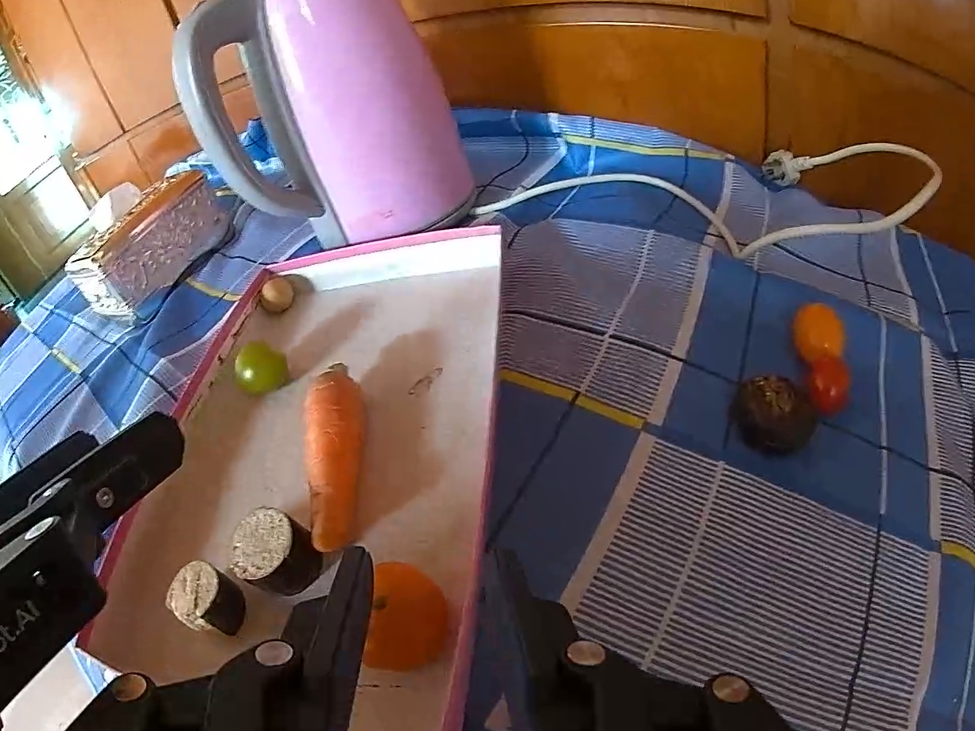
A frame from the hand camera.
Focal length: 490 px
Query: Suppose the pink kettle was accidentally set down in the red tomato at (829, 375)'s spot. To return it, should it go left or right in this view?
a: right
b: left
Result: b
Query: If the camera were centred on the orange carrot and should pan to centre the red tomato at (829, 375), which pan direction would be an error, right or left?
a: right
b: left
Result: b
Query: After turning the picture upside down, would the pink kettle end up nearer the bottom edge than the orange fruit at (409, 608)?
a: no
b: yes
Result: b
